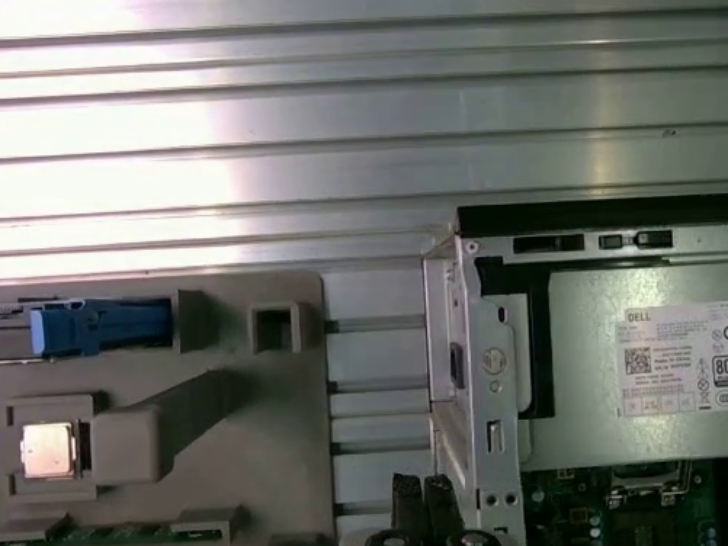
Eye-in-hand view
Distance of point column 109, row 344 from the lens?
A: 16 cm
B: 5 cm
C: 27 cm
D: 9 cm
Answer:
C
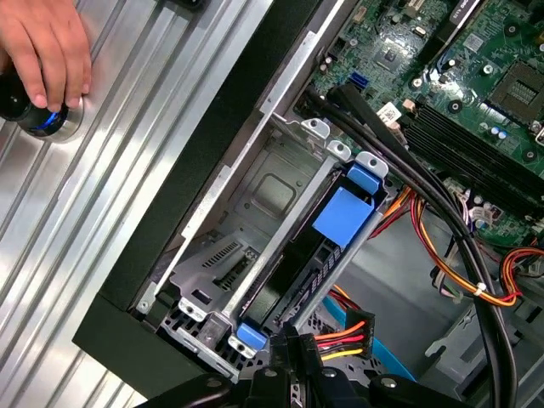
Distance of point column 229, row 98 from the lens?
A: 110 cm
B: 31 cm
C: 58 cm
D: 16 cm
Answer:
D
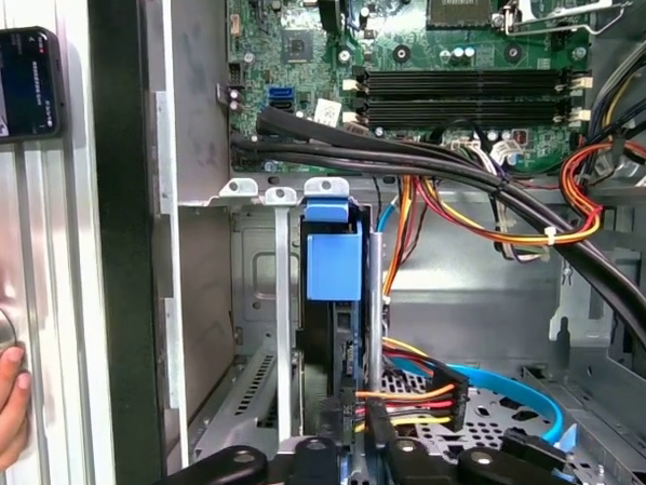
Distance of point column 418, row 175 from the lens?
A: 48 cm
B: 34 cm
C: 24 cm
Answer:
C
